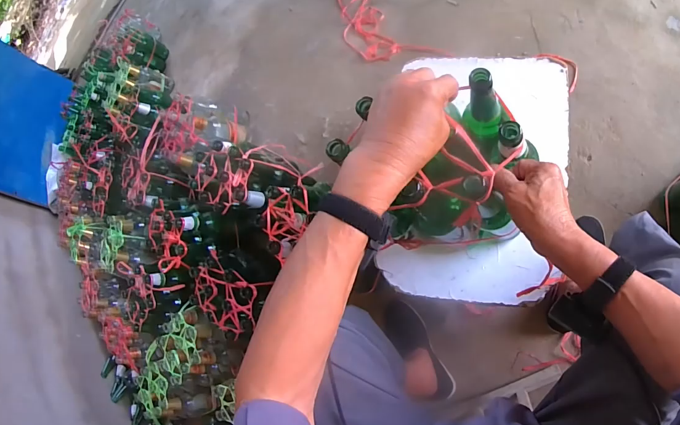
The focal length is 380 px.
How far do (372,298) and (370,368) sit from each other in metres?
0.345

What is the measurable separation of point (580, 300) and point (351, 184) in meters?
0.246

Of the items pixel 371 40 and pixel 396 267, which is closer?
pixel 396 267

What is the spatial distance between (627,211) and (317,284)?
0.718 meters

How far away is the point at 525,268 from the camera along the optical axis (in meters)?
0.561

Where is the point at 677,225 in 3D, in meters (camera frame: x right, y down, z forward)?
(0.690, 0.050, 0.563)

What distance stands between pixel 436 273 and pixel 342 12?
0.904m

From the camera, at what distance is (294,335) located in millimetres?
298

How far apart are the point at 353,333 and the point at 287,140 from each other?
718mm

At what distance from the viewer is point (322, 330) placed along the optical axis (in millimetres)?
314

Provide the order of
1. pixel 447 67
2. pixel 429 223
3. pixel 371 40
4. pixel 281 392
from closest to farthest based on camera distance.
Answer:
pixel 281 392 < pixel 429 223 < pixel 447 67 < pixel 371 40

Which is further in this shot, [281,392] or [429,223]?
[429,223]

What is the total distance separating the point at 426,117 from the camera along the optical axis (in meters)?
0.334

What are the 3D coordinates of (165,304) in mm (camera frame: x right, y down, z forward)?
(-552, 284, 1064)

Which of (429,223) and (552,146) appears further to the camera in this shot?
(552,146)

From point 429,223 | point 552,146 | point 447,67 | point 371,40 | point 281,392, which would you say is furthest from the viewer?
point 371,40

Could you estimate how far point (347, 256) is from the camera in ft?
1.062

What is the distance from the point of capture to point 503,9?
86.7 centimetres

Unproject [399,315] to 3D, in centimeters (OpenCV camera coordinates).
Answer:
(12.8, 23.8, 85.2)

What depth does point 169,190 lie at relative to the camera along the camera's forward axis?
1.155 m

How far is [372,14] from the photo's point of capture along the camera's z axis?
3.455 feet

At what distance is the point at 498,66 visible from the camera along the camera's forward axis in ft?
2.066

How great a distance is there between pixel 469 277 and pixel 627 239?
26.7 centimetres
